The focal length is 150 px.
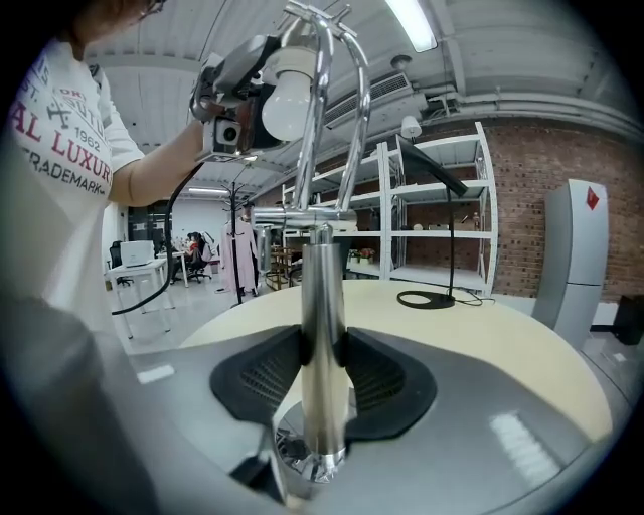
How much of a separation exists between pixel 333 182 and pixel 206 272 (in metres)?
4.460

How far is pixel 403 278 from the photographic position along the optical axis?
1.336m

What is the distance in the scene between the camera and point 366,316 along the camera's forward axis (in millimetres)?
415

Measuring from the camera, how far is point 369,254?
76.32 inches

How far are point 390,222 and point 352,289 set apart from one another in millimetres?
1014

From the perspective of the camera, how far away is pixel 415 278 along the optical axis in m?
1.261

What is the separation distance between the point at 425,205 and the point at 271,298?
193.0 cm

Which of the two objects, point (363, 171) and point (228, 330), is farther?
point (363, 171)

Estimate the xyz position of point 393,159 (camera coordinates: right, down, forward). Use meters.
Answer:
(0.739, -0.987, 1.364)

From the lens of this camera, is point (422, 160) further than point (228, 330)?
Yes

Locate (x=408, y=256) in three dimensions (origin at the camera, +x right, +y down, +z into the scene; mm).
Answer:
(1089, 49, 1811)

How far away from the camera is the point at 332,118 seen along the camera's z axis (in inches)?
62.17

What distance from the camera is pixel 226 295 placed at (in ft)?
8.630

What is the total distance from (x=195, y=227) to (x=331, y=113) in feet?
18.435

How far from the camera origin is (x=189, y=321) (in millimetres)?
1639

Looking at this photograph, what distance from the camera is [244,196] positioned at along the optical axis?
5.044m

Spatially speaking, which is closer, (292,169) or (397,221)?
(397,221)
